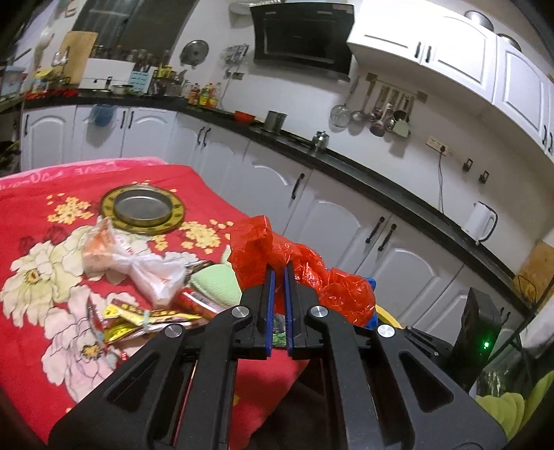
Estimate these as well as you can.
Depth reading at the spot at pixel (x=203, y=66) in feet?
5.7 ft
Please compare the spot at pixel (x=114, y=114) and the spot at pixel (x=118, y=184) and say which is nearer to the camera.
The spot at pixel (x=118, y=184)
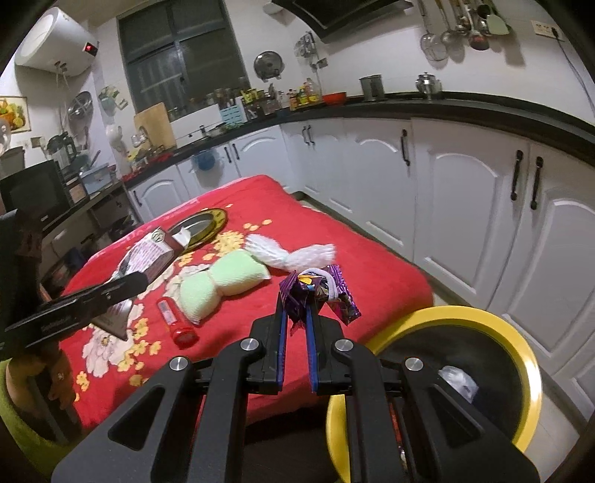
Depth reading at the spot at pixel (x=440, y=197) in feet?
2.0 ft
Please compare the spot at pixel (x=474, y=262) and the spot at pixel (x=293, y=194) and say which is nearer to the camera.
The spot at pixel (x=474, y=262)
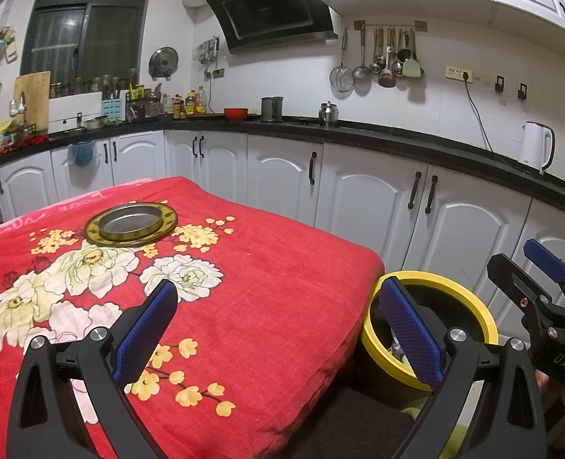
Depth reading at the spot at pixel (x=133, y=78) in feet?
5.2 ft
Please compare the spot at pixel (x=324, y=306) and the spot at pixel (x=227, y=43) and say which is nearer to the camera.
The spot at pixel (x=324, y=306)
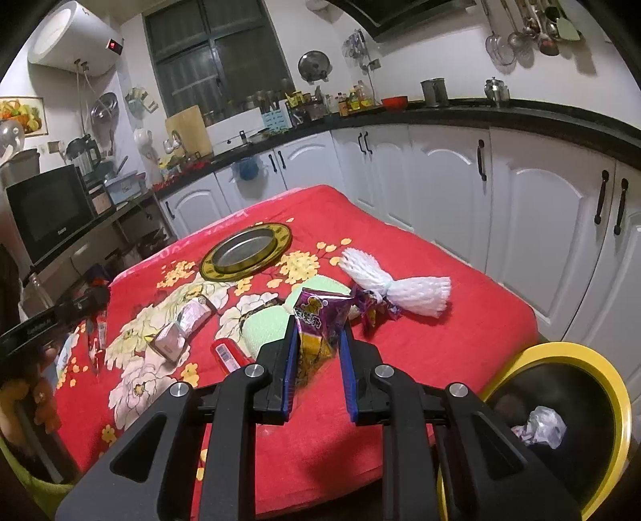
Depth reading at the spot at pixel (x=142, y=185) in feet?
4.2 ft
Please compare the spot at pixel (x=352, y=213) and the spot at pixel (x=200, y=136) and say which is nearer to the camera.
The spot at pixel (x=352, y=213)
